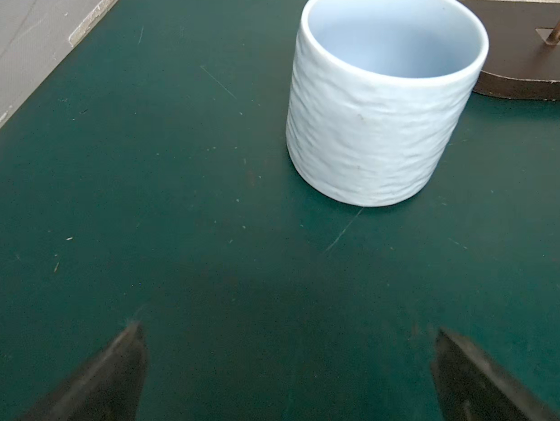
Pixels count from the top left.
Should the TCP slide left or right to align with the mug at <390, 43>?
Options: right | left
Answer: right
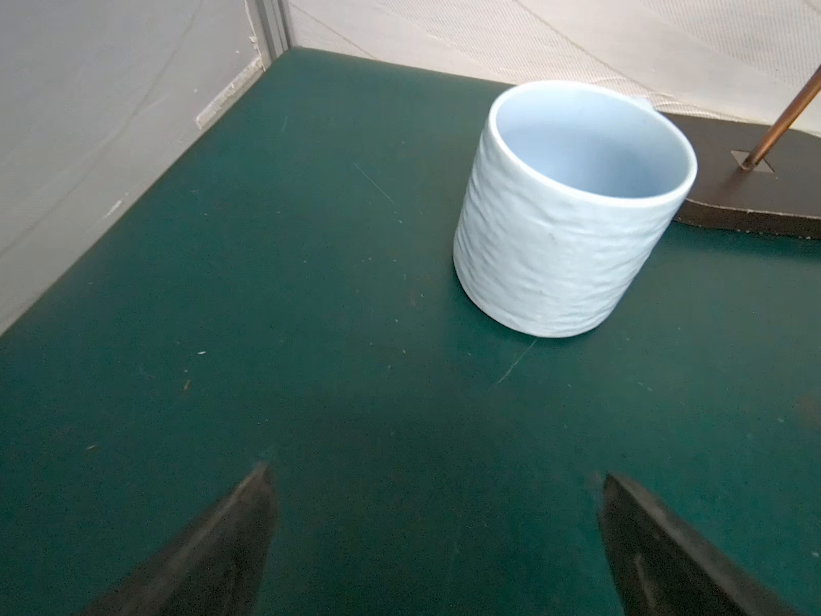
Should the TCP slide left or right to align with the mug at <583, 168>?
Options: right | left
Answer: right
